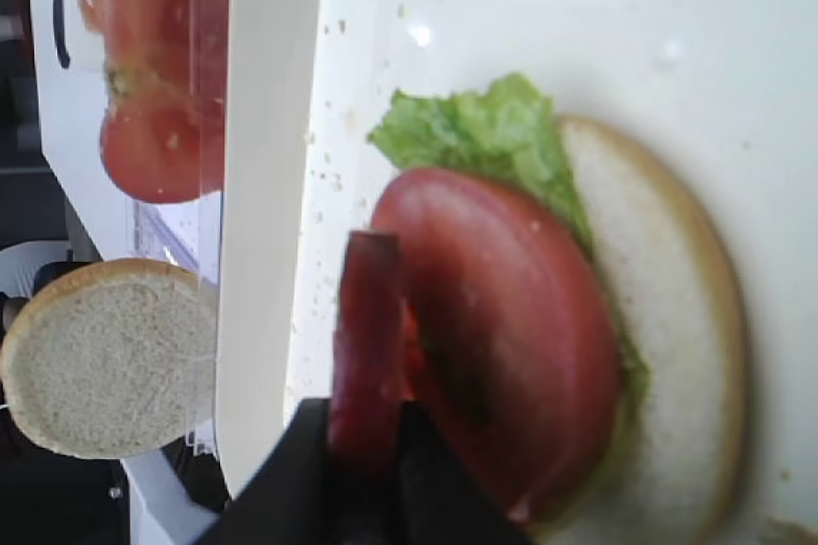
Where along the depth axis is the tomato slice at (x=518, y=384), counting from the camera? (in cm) 11.1 centimetres.
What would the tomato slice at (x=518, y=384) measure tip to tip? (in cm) 5.8 centimetres.
